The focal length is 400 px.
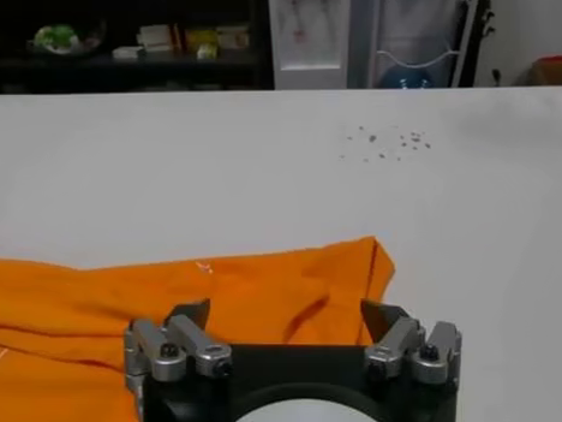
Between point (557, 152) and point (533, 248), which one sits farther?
point (557, 152)

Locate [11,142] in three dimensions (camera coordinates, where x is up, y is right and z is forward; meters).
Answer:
(0.105, -0.414, 0.593)

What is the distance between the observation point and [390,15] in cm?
174.7

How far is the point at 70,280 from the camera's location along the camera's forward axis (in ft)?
1.207

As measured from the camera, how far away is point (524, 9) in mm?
1659

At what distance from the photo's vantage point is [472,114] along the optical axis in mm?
558

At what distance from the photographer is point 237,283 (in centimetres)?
35.7

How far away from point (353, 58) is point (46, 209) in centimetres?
165.9

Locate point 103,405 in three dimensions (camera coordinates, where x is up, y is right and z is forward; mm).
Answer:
(-140, -128, 278)

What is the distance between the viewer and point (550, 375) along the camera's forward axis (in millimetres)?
279

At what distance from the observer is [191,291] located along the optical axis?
1.156 ft

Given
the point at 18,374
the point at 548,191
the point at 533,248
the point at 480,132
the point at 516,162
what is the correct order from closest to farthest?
the point at 18,374 < the point at 533,248 < the point at 548,191 < the point at 516,162 < the point at 480,132

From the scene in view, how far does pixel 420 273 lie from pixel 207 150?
31.8 cm

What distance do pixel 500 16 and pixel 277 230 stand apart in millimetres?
1776

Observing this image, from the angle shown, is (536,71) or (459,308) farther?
(536,71)

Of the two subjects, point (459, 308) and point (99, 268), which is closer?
point (459, 308)

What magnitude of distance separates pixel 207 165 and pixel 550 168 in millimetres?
402

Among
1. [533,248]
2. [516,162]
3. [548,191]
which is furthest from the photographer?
[516,162]

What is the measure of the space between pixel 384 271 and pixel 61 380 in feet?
0.904

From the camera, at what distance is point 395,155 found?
0.498 metres

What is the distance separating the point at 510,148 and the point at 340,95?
257 mm

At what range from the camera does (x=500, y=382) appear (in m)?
0.277

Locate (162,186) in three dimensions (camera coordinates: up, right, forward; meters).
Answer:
(0.029, -0.144, 0.479)
